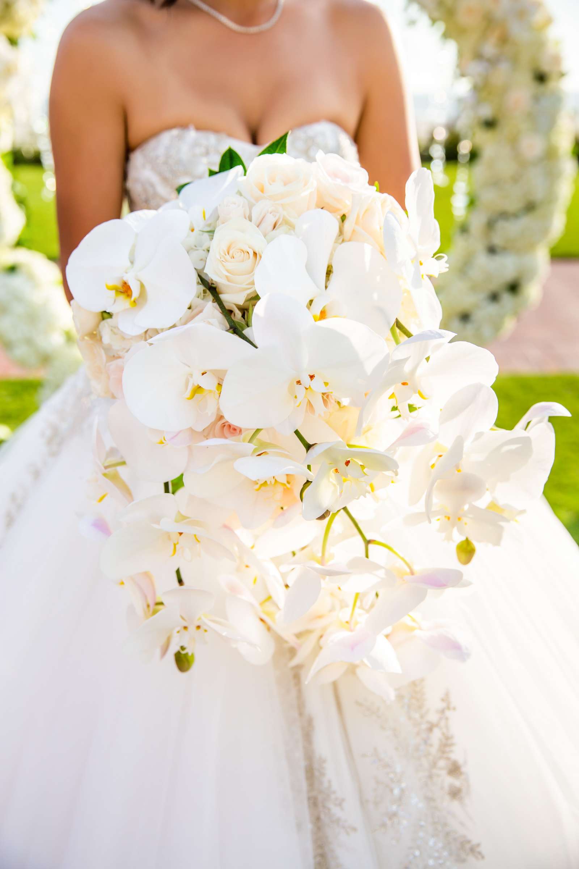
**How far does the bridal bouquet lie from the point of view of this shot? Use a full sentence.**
The z-distance from the camera to the bridal bouquet is 604 mm.

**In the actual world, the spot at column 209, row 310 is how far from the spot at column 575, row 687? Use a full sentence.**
Going straight from the spot at column 209, row 310 to the spot at column 575, row 687 covers 446 mm.

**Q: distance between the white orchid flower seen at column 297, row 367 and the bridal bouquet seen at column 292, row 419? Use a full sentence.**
Between the white orchid flower seen at column 297, row 367 and the bridal bouquet seen at column 292, row 419, the distance is 35 mm.

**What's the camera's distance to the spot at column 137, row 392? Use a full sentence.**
Looking through the camera, the spot at column 137, row 392 is about 610 mm away.

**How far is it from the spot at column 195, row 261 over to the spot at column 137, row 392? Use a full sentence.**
Taking depth into account, the spot at column 195, row 261 and the spot at column 137, row 392 are 105 mm apart.

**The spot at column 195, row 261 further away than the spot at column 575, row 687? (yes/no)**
No

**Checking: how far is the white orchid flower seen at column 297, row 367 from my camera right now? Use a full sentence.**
The white orchid flower seen at column 297, row 367 is at a depth of 594 mm.

